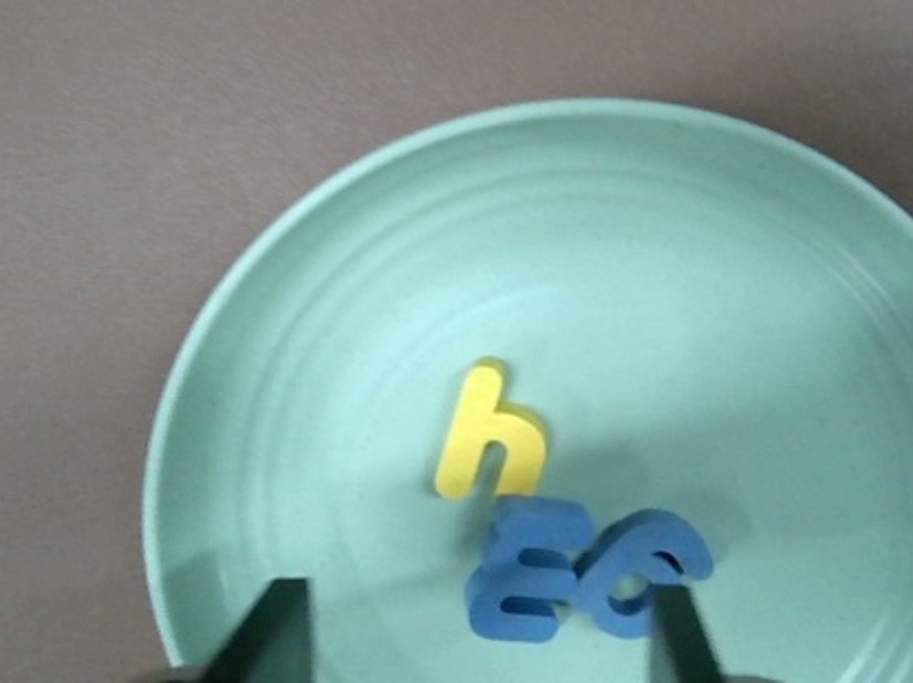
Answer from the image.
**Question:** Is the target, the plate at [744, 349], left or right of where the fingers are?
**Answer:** Right, as far as I can tell.

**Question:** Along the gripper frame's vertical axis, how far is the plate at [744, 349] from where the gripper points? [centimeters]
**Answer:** Move 5.3 centimeters up.

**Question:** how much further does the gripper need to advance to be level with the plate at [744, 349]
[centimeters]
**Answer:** 4.2 centimeters from the fingertips.

